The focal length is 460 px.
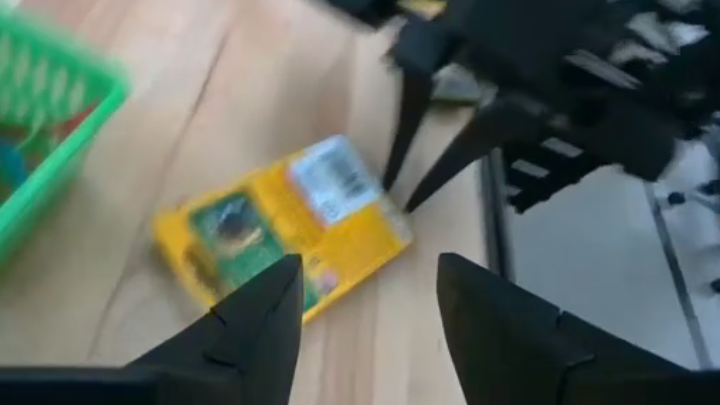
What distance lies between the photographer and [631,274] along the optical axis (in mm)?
1736

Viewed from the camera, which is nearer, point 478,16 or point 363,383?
point 478,16

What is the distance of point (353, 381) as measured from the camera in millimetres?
207

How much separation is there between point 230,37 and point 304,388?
7.80 inches

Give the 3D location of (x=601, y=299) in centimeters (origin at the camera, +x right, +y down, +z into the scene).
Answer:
(81.0, 32.6, 159.4)

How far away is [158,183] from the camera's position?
206 millimetres

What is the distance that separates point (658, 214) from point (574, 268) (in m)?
0.695

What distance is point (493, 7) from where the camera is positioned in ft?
0.535

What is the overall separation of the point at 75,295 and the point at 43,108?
0.075 m

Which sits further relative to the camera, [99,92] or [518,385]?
[99,92]

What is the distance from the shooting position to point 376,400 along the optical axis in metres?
0.209

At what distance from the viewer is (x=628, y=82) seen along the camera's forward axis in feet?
0.674

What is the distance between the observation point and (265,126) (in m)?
0.250

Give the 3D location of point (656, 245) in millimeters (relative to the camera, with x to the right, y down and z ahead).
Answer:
(1181, 172, 1895)

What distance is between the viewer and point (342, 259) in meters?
0.227

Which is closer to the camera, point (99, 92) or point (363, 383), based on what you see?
point (99, 92)

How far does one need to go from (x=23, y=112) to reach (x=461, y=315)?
187 millimetres

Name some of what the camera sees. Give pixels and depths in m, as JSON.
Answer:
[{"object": "yellow packet", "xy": [279, 223], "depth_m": 0.220}]
